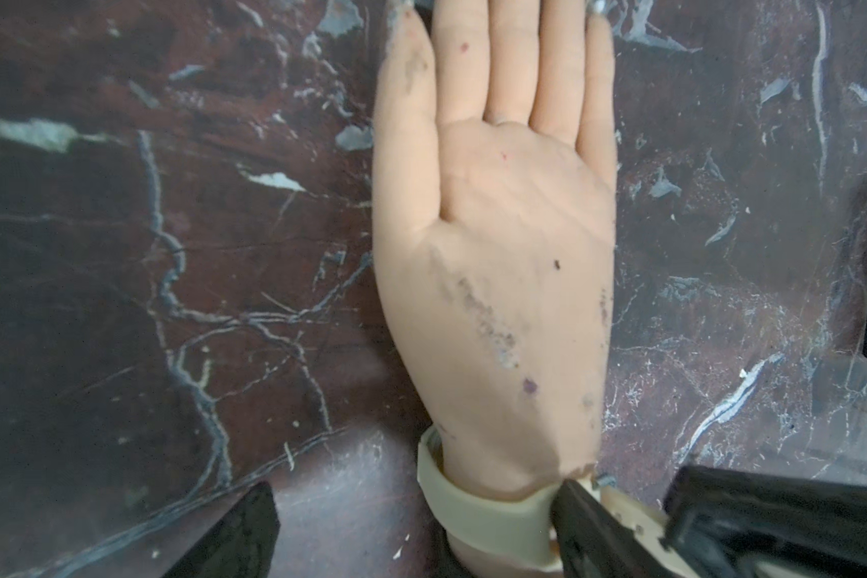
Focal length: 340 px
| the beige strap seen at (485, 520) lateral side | Right |
